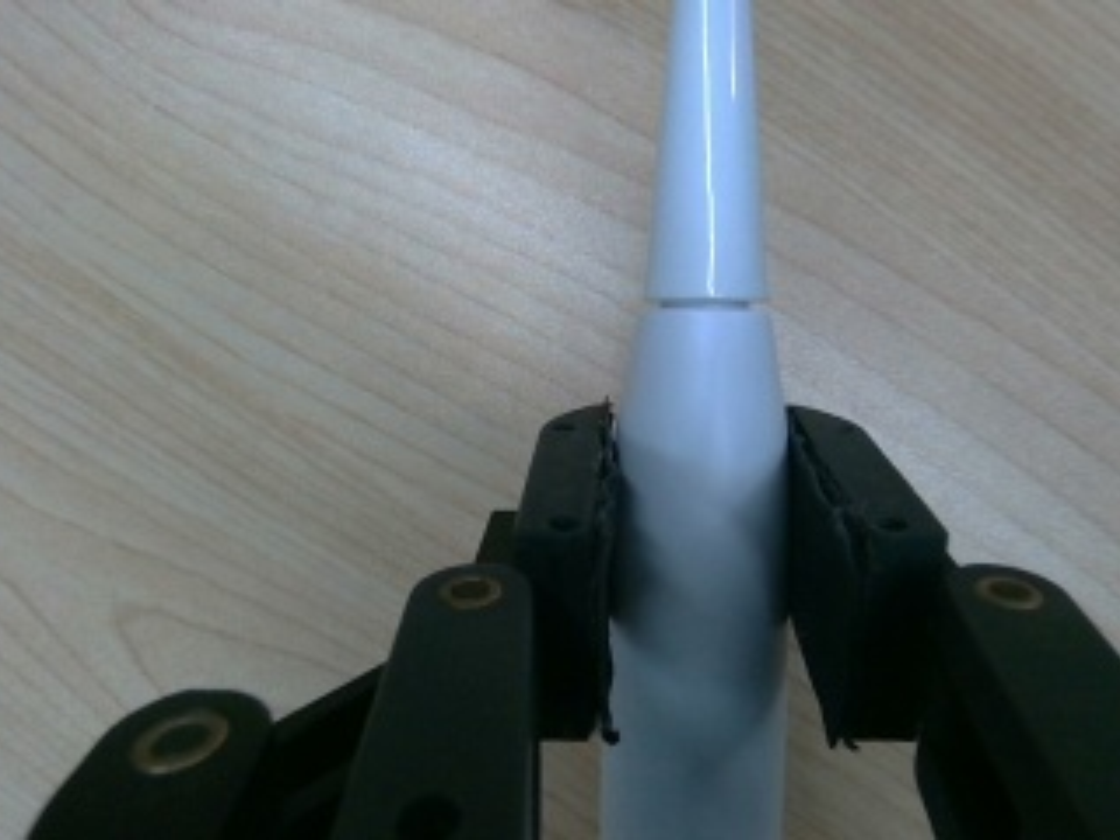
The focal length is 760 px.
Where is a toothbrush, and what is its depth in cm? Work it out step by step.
Position in the image: (691, 768)
Endpoints: (621, 417), (782, 424)
Span in pixels = √((782 − 621)² + (424 − 417)²) = 161 px
True span ≈ 1.9 cm
Depth = focal length × true span / span in pixels = 760 × 1.9 / 161 = 9.0 cm
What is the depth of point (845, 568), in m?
0.08
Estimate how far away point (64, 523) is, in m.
0.13
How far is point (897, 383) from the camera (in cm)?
13.0
